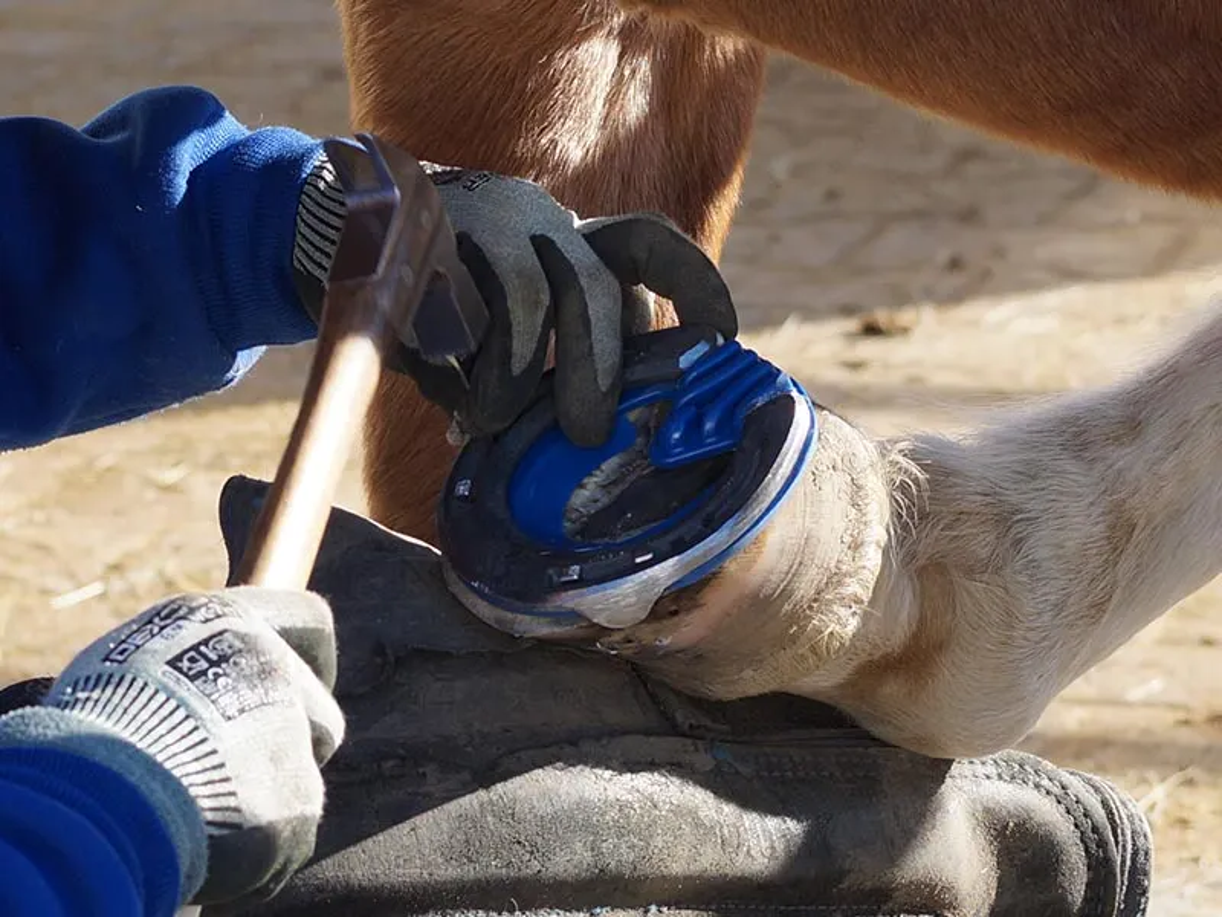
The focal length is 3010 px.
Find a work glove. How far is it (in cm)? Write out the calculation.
Pixel: (539, 295)
Opposite edges: (301, 243), (735, 335)
Apparent span = √((735 − 301)² + (335 − 243)²) = 444 px
True span ≈ 16.5 cm
Depth = focal length × true span ÷ apparent span = 3010 × 16.5 ÷ 444 = 111.9 cm
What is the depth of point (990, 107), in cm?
112.2
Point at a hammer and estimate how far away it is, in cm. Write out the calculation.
Pixel: (358, 336)
Opposite edges: (275, 587), (422, 171)
Apparent span = √((422 − 275)² + (587 − 171)²) = 441 px
True span ≈ 15.1 cm
Depth = focal length × true span ÷ apparent span = 3010 × 15.1 ÷ 441 = 103.1 cm
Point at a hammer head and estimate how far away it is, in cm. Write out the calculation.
Pixel: (404, 251)
Opposite edges: (345, 141), (455, 361)
Apparent span = √((455 − 345)² + (361 − 141)²) = 246 px
True span ≈ 8.7 cm
Depth = focal length × true span ÷ apparent span = 3010 × 8.7 ÷ 246 = 106.5 cm
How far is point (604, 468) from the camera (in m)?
1.116
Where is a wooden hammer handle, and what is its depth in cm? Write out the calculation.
Pixel: (316, 450)
Opposite edges: (268, 584), (368, 297)
Apparent span = √((368 − 268)² + (584 − 297)²) = 304 px
True span ≈ 9.9 cm
Depth = focal length × true span ÷ apparent span = 3010 × 9.9 ÷ 304 = 98.0 cm
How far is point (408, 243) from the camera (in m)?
1.051
